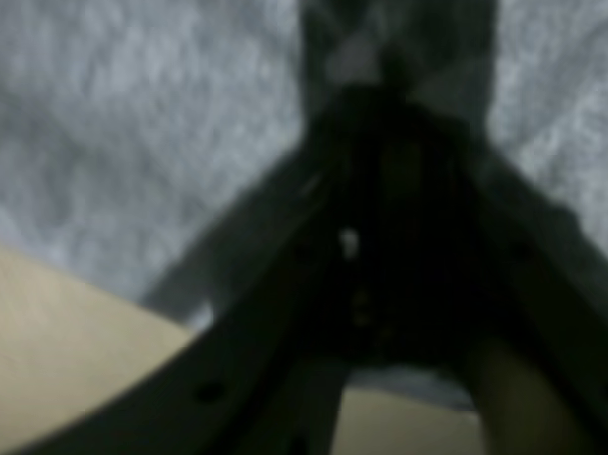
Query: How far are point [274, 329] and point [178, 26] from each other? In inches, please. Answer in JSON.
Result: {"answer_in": 2.3}
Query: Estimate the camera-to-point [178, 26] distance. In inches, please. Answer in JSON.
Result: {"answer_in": 3.9}
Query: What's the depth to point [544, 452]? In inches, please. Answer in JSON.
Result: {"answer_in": 2.5}
